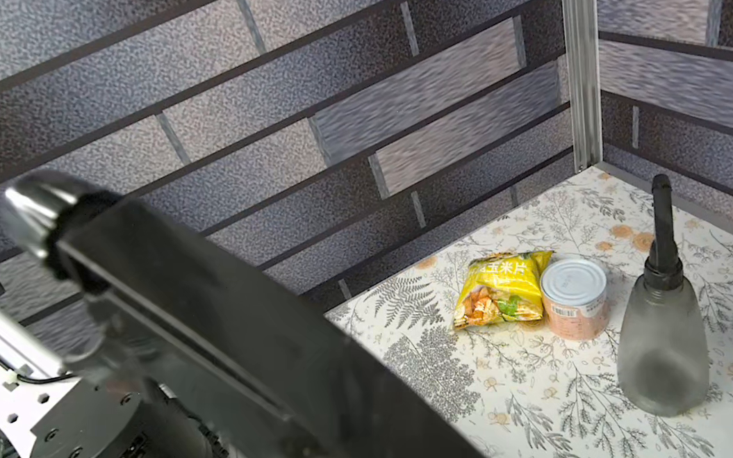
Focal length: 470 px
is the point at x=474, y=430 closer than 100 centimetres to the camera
Yes.
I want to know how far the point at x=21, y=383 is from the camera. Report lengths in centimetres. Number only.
30.1
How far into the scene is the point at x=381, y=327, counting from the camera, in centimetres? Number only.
68.9
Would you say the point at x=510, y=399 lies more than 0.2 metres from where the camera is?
Yes.
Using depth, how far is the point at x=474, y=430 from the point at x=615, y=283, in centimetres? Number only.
26.8
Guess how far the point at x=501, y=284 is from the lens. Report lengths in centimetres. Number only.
61.3
